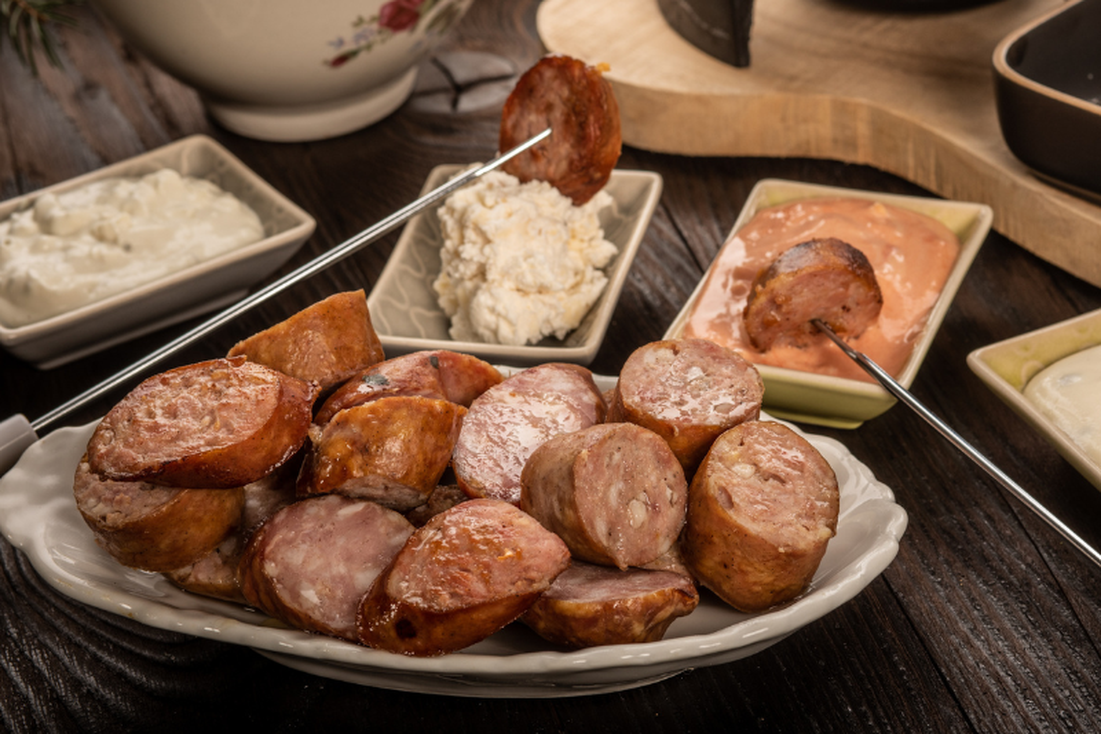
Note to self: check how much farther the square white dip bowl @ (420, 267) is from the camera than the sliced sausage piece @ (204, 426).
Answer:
About 166 millimeters.
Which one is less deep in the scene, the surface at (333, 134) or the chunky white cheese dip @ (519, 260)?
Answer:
The chunky white cheese dip @ (519, 260).
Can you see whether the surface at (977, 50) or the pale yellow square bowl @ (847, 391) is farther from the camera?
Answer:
The surface at (977, 50).
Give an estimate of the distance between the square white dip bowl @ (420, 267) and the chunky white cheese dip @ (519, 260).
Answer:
About 54 millimeters.
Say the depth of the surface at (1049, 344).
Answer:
About 428 millimeters.
